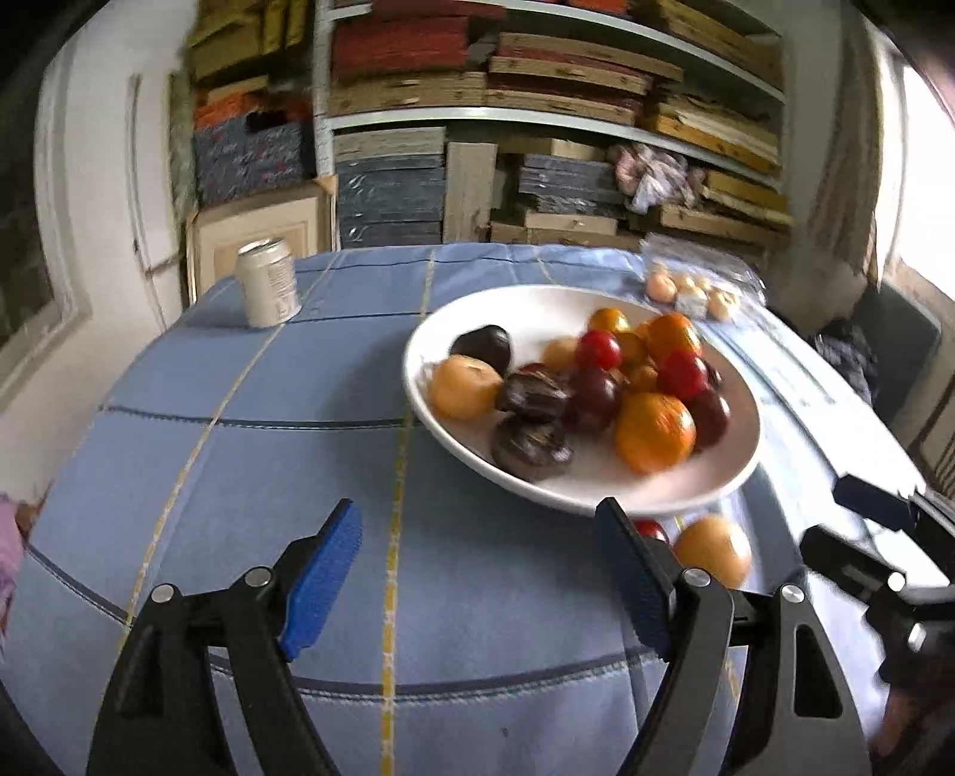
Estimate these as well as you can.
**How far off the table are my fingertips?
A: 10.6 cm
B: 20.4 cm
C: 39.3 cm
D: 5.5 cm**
D

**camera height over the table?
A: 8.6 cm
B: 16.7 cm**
B

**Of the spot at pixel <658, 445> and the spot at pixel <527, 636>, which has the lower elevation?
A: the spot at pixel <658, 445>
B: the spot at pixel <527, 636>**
B

